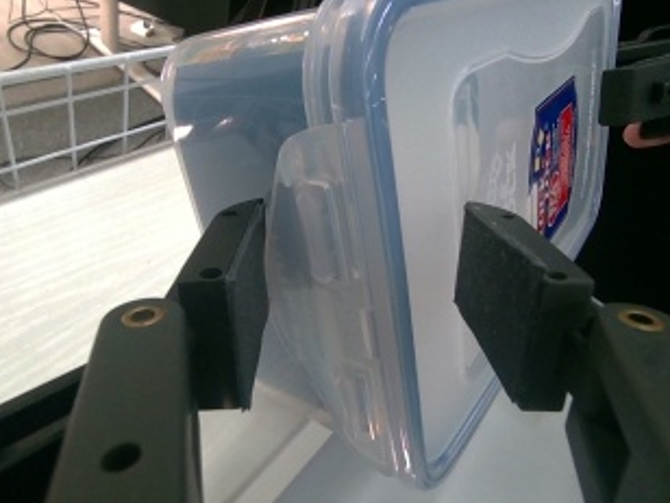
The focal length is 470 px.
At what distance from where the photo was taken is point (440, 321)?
0.479 feet

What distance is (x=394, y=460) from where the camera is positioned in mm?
143

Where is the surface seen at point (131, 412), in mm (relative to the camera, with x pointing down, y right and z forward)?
(19, -24, 57)

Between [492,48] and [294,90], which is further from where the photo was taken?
[492,48]

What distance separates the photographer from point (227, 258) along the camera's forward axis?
0.086 m

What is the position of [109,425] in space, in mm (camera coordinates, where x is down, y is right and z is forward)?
(20, -26, 55)

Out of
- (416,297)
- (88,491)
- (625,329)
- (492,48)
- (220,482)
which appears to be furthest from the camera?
(220,482)

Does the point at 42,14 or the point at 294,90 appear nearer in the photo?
the point at 294,90

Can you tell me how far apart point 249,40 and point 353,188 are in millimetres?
52

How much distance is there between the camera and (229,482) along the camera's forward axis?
1.042ft

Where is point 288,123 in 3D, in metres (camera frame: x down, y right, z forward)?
(-0.031, -0.011, 0.114)

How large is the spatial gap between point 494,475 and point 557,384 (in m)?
0.370

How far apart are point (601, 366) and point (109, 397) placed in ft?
0.221

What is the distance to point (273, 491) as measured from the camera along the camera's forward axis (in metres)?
0.322

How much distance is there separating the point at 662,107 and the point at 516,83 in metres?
0.077

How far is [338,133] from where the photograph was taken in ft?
0.319

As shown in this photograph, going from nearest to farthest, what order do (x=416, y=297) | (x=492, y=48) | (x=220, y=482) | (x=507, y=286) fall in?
(x=507, y=286), (x=416, y=297), (x=492, y=48), (x=220, y=482)

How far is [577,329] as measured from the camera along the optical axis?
0.080 metres

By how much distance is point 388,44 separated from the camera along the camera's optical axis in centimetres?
9.2

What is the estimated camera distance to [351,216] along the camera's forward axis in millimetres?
104

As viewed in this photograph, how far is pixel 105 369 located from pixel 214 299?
0.069 feet

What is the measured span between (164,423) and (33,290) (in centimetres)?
38.4

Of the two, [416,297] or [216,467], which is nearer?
[416,297]
